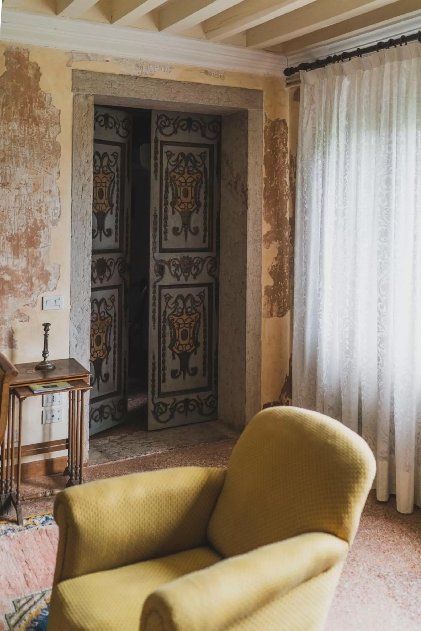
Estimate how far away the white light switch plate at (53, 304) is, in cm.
377.7
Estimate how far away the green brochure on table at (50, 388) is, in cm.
339.8
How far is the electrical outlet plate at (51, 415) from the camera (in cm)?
385.9
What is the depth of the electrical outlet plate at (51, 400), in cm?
384.4
